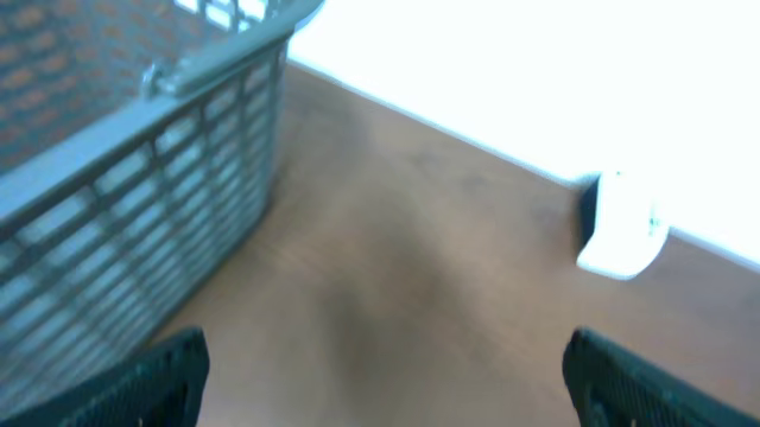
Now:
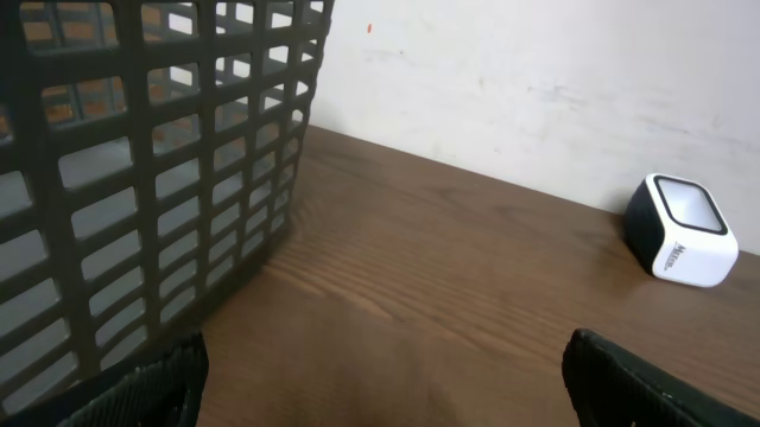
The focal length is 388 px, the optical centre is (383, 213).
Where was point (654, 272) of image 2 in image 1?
[578, 263]
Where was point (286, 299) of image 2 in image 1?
[258, 268]
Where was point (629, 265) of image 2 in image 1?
[563, 250]
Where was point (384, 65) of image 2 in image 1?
[378, 21]
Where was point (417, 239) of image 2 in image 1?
[377, 213]
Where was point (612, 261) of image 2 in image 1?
[548, 245]
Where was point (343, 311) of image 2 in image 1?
[300, 281]
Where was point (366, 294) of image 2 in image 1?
[320, 267]
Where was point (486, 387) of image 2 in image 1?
[391, 351]
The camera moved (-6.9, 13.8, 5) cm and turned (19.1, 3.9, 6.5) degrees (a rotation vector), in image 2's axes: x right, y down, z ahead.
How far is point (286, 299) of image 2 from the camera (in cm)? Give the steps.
Match in image 1: (258, 268)
Lens distortion: small
Without the rotation = (258, 268) rotated by (-19.1, -3.9, -6.5) degrees = (227, 434)
Disparity in y = 434 − 299 = 135 px
Pixels from centre = 434 − 213 = 221 px
Depth = (focal length × move down − pixels from centre × move ahead) / disparity = (388 × 13.8 − 221 × 5) / 135 = (5354.4 − 1105) / 135 = 4249.4 / 135 = 31.5 cm
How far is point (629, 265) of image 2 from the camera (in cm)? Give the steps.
Match in image 1: (563, 250)
Lens distortion: small
Without the rotation = (563, 250) rotated by (-19.1, -3.9, -6.5) degrees = (556, 365)
Disparity in y = 365 − 265 = 100 px
Pixels from centre = 365 − 213 = 152 px
Depth = (focal length × move down − pixels from centre × move ahead) / disparity = (388 × 13.8 − 152 × 5) / 100 = (5354.4 − 760) / 100 = 4594.4 / 100 = 45.9 cm
